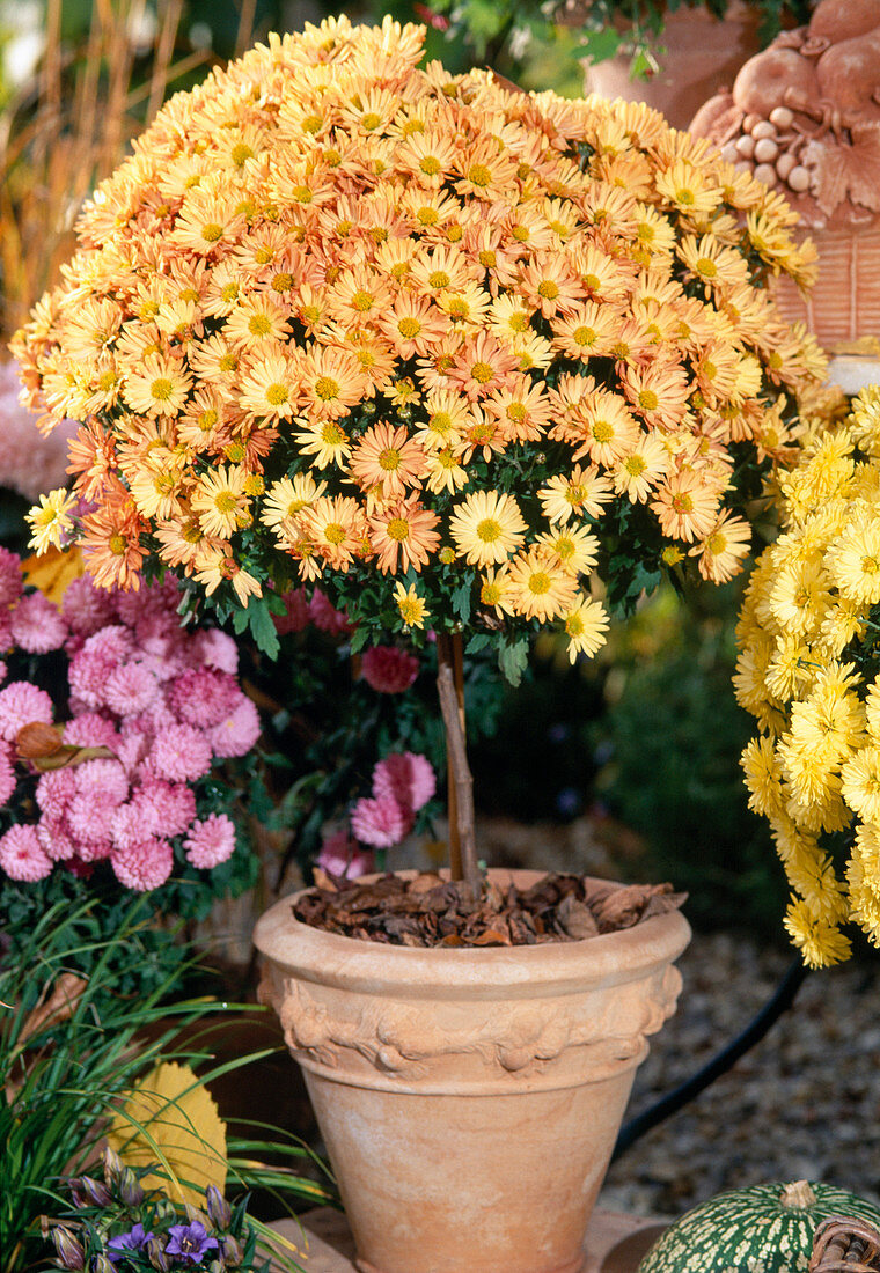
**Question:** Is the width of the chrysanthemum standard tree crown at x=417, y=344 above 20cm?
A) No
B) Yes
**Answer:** B

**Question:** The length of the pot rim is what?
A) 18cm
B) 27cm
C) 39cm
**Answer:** B

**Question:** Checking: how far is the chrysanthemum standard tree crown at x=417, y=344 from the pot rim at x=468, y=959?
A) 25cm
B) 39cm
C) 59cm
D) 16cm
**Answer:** B

